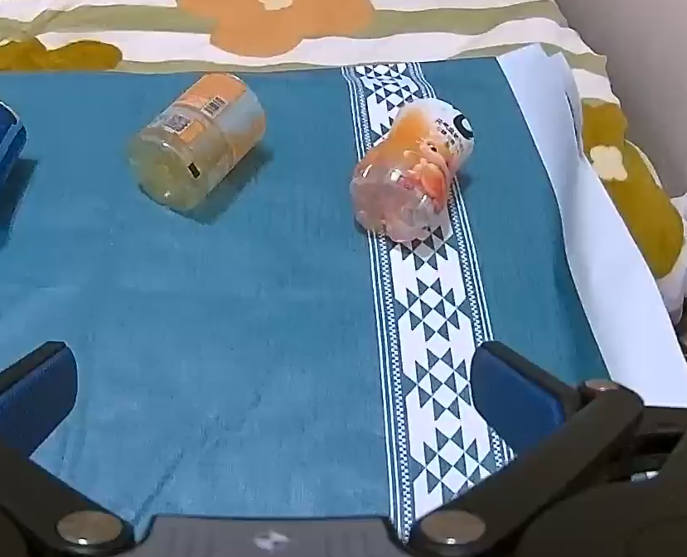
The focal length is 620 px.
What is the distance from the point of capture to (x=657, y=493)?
0.203 ft

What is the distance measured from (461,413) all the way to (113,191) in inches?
10.12

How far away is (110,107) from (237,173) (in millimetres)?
121

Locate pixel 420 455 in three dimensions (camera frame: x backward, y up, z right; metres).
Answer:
(-0.309, -0.092, 0.041)

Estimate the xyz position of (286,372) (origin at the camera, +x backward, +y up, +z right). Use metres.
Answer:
(-0.329, -0.051, -0.030)

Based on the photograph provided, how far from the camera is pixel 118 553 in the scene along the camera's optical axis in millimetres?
56

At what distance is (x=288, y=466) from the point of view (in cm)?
29.9

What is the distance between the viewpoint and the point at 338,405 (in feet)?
1.052

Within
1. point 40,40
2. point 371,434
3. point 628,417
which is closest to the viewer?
point 628,417

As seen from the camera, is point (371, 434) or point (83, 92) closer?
point (371, 434)

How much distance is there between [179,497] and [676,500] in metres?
0.264

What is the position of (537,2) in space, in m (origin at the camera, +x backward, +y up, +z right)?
(-0.827, 0.401, 0.301)

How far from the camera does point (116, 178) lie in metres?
0.389

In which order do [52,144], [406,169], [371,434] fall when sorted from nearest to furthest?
[371,434] → [406,169] → [52,144]

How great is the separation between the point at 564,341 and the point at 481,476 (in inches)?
3.94

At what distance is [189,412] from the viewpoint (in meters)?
0.309

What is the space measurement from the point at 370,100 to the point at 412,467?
0.277m

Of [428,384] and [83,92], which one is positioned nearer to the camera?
[428,384]

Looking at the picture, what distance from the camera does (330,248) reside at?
1.237 ft

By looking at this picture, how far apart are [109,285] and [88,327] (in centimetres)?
3.1

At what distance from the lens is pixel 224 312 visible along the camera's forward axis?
1.132 feet

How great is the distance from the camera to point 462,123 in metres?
0.381

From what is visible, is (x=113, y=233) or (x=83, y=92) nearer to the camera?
(x=113, y=233)
